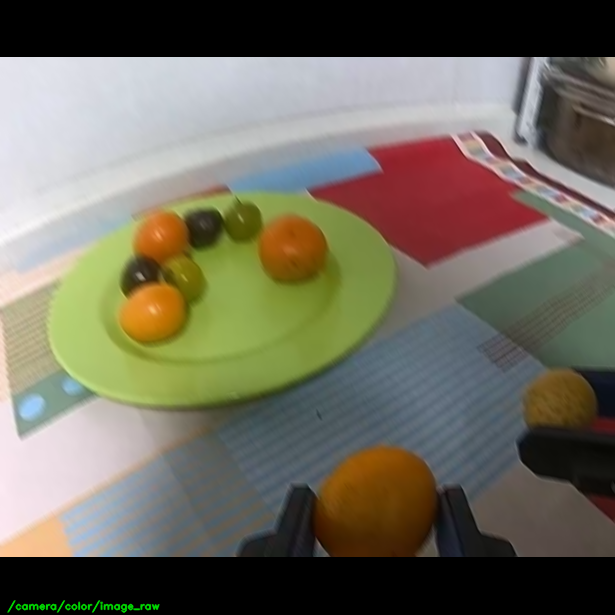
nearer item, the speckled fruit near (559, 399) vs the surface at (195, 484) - the speckled fruit near (559, 399)
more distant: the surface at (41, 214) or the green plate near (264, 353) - the surface at (41, 214)
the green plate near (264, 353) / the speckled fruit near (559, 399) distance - 144 mm
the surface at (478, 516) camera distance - 162 mm
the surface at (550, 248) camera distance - 338 mm
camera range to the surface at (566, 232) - 365 mm
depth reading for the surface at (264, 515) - 169 mm
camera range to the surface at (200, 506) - 174 mm
